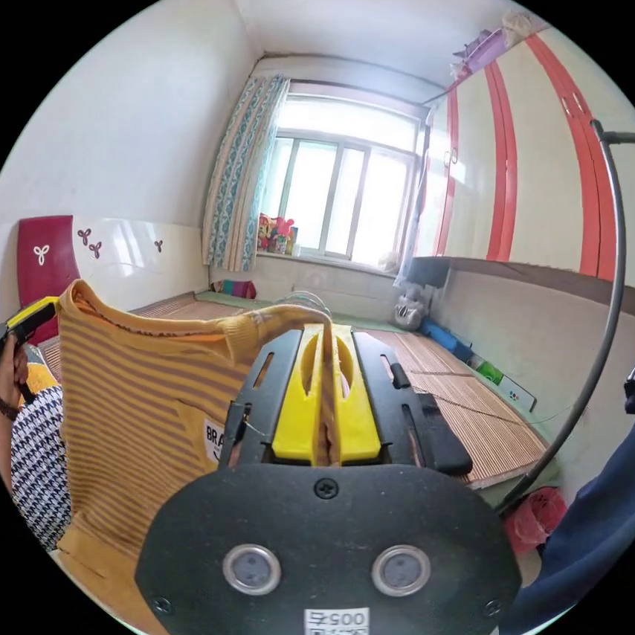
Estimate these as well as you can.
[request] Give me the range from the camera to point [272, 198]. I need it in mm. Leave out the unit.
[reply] 2106
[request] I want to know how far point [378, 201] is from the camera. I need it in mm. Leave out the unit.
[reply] 2162
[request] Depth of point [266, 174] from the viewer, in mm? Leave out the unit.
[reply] 1840
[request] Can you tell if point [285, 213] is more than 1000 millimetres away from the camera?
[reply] yes
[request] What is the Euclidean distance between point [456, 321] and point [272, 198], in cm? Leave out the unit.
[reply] 227.5
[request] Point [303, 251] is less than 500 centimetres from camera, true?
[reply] yes
